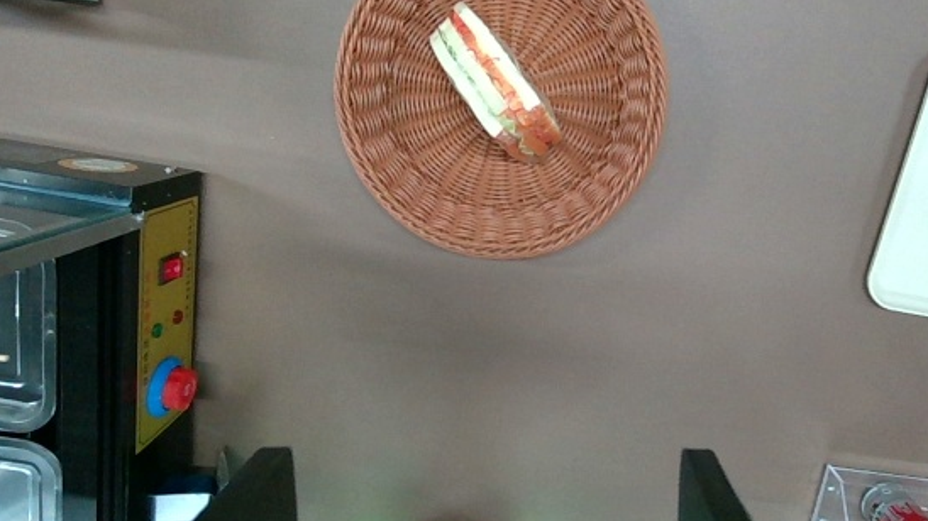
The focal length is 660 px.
What's the spatial distance between the triangular white-bread sandwich near column 478, row 63 and the round reddish-brown wicker basket near column 576, row 24? Measure in mm.
about 118 mm
I'd like to know the width of the triangular white-bread sandwich. Measure in mm.
about 49 mm
length the triangular white-bread sandwich please
Measure in mm.
about 145 mm
Let me know the depth of the triangular white-bread sandwich. Measure in mm.
about 540 mm
